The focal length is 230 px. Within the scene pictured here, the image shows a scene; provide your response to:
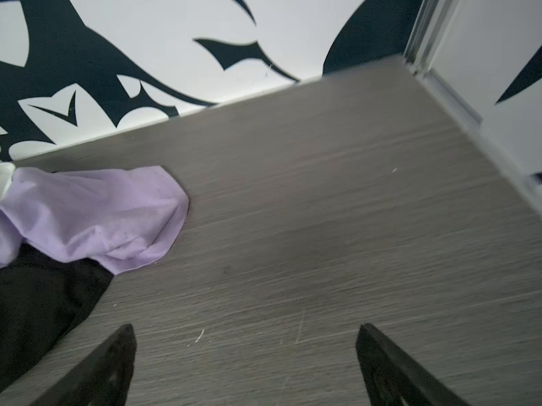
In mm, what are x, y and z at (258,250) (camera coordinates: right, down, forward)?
(-15, 48, 244)

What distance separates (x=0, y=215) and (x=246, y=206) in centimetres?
22.5

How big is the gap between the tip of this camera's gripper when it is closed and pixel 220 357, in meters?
0.13

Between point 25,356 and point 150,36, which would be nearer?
point 25,356

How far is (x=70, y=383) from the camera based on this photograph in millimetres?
57

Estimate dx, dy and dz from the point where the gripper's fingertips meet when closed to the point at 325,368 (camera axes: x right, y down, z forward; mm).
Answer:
(53, 74, 95)

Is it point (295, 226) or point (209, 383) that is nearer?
point (209, 383)

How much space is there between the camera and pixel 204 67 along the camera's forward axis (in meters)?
0.35

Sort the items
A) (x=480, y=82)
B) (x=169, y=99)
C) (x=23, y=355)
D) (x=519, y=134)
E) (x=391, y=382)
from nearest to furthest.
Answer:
(x=391, y=382)
(x=23, y=355)
(x=519, y=134)
(x=480, y=82)
(x=169, y=99)

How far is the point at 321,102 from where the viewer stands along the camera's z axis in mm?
361

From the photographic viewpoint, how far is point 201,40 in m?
0.33

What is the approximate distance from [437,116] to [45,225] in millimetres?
454

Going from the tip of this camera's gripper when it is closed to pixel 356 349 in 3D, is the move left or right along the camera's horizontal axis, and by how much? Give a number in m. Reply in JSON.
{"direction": "right", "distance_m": 0.047}

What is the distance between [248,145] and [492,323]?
0.30 m

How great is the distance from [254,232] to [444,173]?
0.22 metres

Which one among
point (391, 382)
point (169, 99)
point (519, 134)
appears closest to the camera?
point (391, 382)

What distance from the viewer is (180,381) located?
0.19m

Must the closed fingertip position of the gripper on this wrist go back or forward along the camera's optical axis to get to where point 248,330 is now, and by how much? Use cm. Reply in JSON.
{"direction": "forward", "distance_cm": 11.2}

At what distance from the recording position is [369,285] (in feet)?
0.72

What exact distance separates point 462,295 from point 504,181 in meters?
0.14

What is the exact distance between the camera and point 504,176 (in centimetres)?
26.8

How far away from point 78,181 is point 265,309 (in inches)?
10.51

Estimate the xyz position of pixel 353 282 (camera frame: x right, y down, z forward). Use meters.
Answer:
(0.075, 0.070, 0.220)

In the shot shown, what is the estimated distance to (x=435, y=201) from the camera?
25.9 centimetres

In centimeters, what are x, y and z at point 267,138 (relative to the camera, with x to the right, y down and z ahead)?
(-0.8, -8.8, 33.2)

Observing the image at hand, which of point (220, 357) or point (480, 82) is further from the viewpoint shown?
point (480, 82)

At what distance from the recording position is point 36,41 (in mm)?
284
